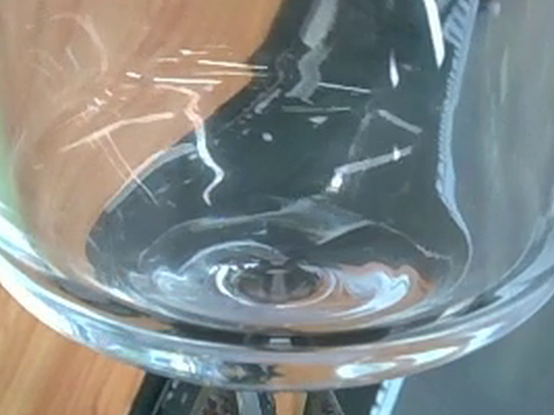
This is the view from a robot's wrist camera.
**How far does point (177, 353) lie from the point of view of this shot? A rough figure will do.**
9 centimeters

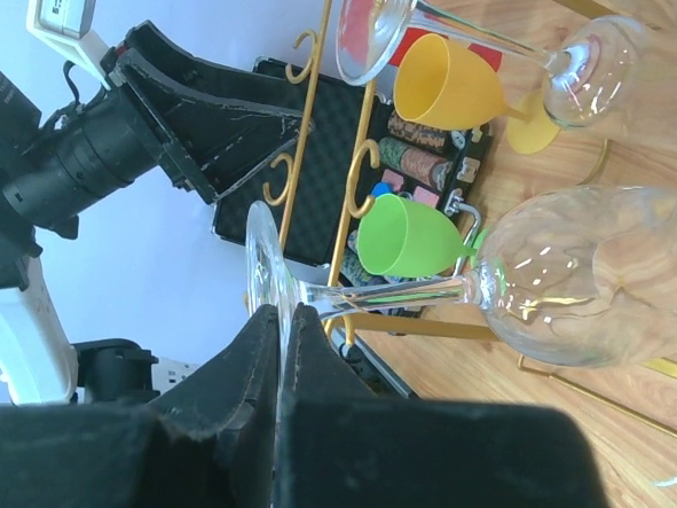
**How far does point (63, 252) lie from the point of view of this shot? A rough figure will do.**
75 centimeters

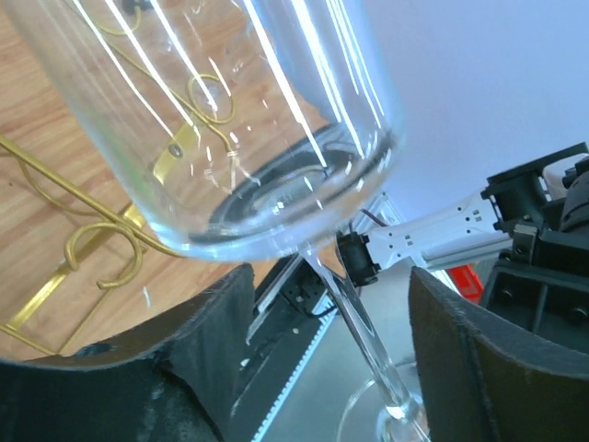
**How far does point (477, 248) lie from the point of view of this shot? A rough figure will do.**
89 centimeters

